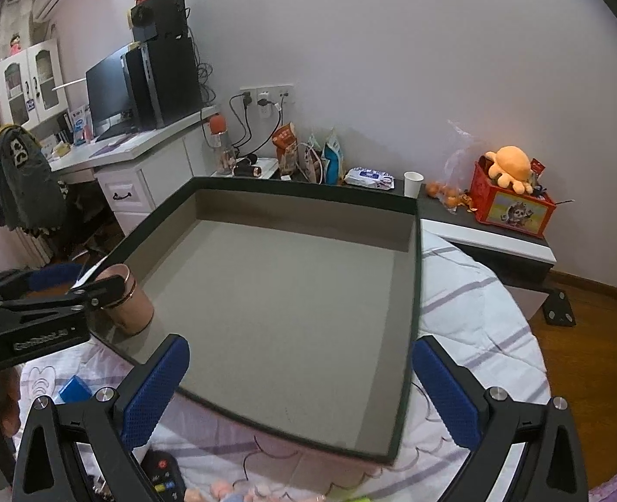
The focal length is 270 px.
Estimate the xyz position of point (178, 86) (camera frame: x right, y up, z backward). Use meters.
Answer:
(-0.508, 0.661, -0.826)

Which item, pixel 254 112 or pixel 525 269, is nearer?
pixel 525 269

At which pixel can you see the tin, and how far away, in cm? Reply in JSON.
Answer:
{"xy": [131, 301], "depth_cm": 19.4}

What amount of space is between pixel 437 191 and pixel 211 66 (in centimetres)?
110.9

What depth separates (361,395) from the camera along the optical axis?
16.6cm

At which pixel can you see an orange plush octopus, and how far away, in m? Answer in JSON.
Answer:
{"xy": [510, 162], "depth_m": 0.688}

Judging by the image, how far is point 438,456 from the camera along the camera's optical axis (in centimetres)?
12.4

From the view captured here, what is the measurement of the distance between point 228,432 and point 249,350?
2.69 inches

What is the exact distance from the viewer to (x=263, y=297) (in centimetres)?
23.7

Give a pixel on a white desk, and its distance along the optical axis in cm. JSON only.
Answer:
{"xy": [148, 156], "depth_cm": 75.6}

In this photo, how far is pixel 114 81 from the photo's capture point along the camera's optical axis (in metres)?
0.879

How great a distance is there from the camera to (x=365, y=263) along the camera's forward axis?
0.864 ft

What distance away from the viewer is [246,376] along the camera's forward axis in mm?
180

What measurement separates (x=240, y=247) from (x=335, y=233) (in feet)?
0.349

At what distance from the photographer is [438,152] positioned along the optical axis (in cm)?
92.4

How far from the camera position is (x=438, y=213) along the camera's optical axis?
2.846 feet

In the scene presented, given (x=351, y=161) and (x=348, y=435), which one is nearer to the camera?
(x=348, y=435)

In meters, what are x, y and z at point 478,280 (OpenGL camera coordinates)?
(0.178, -0.029, -0.238)

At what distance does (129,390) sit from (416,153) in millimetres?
1111

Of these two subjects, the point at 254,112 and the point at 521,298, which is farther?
the point at 254,112
